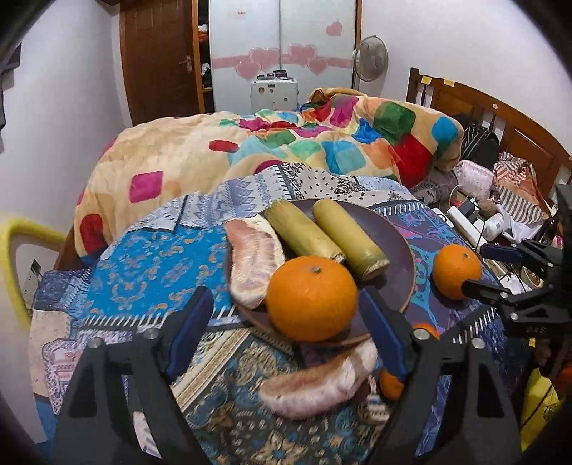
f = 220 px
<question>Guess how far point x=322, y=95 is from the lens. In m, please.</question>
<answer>0.930 meters</answer>
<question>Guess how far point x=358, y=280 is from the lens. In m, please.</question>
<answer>0.206 meters</answer>
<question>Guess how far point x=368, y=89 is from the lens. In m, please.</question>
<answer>1.630 meters</answer>
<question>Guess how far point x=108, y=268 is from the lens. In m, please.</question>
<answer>0.225 meters</answer>
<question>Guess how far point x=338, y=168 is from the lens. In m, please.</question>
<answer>0.536 meters</answer>
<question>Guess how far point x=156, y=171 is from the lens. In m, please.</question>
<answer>0.454 meters</answer>
